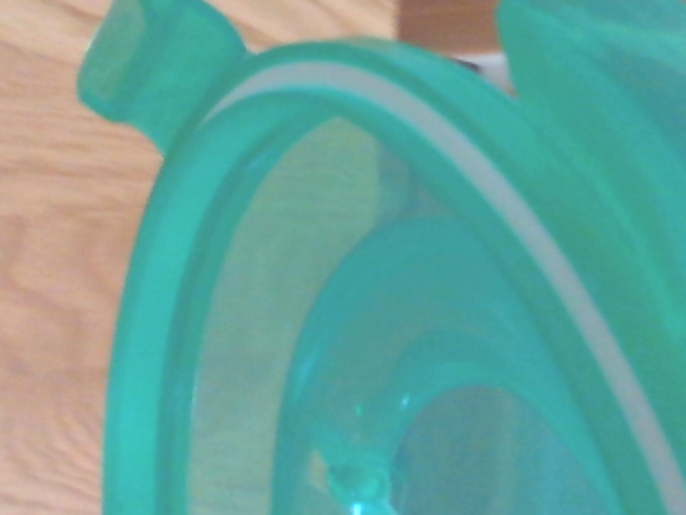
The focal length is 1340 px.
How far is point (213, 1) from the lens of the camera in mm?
526

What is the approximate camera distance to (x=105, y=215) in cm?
48.4

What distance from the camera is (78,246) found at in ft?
1.556

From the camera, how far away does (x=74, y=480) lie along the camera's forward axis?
0.480 meters

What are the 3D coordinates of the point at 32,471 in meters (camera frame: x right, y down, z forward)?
(-0.103, 0.071, 0.464)

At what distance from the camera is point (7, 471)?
456 mm

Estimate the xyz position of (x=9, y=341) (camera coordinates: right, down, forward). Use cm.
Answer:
(-10.9, 2.7, 45.2)

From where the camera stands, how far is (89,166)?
0.476 meters

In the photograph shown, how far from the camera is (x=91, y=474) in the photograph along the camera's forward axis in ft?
1.600

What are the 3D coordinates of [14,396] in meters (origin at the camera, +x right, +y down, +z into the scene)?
(-0.107, 0.045, 0.455)

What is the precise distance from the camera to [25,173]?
452mm

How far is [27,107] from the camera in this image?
0.451 meters

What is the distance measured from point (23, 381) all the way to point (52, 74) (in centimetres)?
10.3
